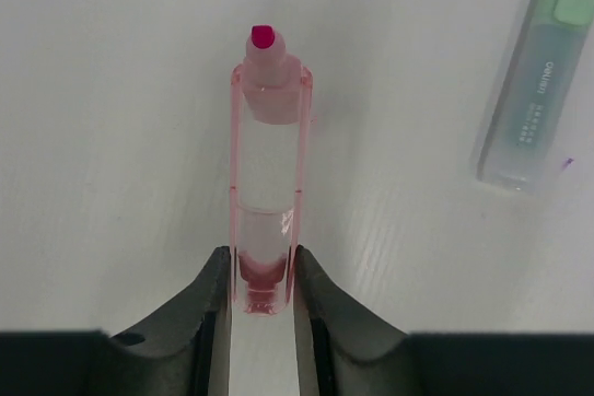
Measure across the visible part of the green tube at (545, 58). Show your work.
Actual size: about 2.8 cm
Opposite edges: (515, 48), (575, 68)
Size in the image = sqrt((575 - 515)^2 + (68 - 48)^2) = 63 px
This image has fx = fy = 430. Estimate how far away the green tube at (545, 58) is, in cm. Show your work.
Depth = focal length * actual size / size in the image = 430 * 2.8 / 63 = 19.1 cm
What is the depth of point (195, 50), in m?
0.212
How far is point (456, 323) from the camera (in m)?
0.201
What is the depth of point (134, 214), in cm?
21.7
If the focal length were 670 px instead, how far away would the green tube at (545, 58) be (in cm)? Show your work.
Depth = focal length * actual size / size in the image = 670 * 2.8 / 63 = 29.8 cm
